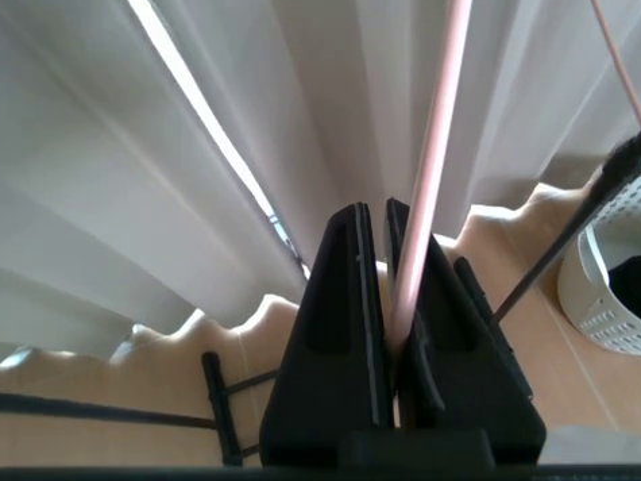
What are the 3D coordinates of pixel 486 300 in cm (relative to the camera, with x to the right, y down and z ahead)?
(44.1, 15.8, 114.5)

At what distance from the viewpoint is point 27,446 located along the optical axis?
1.248 meters

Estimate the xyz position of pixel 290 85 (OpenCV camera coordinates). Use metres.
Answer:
(-0.038, -0.205, 0.583)

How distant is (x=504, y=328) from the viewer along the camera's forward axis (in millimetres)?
1149

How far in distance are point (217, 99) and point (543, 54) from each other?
550 millimetres

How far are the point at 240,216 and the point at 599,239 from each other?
970 millimetres

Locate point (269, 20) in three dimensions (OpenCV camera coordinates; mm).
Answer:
(-56, -241, 484)

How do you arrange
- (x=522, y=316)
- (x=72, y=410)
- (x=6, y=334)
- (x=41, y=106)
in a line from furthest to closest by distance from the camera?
(x=522, y=316) > (x=6, y=334) > (x=72, y=410) > (x=41, y=106)

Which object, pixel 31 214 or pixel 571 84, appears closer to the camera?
pixel 31 214

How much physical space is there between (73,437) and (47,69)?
1126 mm

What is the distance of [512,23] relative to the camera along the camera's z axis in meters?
0.575

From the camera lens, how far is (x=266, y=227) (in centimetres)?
85.2

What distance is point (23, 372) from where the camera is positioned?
4.432ft

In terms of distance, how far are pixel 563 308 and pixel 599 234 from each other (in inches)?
8.77

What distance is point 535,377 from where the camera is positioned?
42.74 inches

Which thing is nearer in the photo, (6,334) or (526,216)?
(6,334)

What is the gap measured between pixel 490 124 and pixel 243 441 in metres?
0.961

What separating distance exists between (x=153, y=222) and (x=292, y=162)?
0.249m

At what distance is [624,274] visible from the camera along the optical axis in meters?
1.097

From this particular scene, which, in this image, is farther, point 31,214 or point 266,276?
point 266,276

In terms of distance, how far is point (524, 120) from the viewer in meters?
0.877

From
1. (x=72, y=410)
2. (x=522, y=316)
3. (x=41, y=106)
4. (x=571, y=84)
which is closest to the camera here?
(x=41, y=106)

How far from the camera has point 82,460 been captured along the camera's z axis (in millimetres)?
1198
